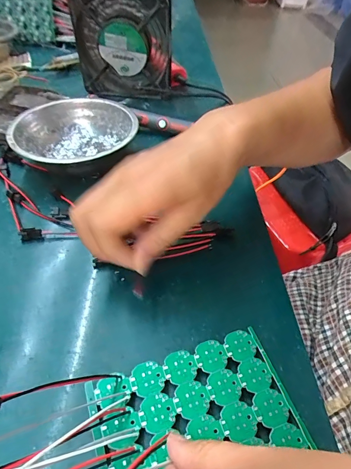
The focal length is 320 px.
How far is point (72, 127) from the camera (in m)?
0.331
